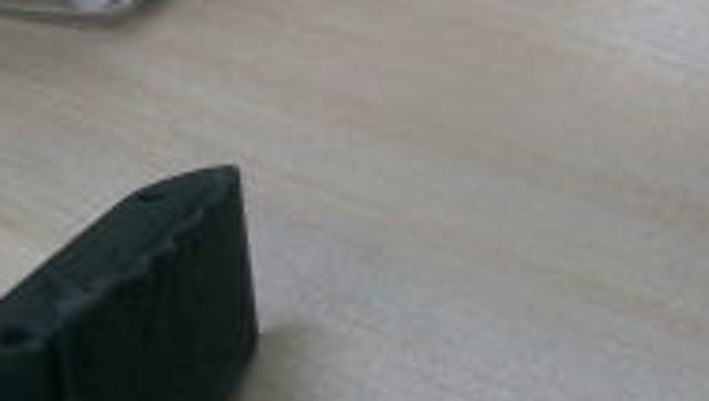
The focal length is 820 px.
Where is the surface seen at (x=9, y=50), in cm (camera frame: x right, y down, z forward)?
(-5.4, -2.4, 14.2)

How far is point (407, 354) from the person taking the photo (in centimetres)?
10.2

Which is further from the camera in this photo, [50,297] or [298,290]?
[298,290]

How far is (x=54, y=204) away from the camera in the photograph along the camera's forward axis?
124mm

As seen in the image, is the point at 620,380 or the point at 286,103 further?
the point at 286,103

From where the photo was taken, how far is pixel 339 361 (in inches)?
4.07

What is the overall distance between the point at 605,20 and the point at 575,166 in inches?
1.19

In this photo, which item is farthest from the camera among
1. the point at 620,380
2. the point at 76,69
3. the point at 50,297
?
the point at 76,69

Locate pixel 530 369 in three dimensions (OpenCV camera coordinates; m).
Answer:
(0.022, 0.021, 0.098)

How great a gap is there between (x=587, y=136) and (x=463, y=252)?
0.086 feet

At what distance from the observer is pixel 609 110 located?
4.62 inches

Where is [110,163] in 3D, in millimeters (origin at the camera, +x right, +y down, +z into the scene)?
(-34, -6, 126)

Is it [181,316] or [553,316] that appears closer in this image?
[181,316]

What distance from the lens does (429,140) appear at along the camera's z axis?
0.120m

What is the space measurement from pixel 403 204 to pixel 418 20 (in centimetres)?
3.6

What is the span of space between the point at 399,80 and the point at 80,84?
0.163 ft

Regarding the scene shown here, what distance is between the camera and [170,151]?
12.6 cm

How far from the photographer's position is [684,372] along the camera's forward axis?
9.5cm

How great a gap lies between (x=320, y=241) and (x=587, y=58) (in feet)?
0.165

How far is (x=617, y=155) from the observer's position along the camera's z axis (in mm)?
113

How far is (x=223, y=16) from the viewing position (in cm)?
14.0

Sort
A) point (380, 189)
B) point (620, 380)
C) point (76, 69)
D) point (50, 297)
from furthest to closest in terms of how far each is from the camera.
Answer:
1. point (76, 69)
2. point (380, 189)
3. point (620, 380)
4. point (50, 297)
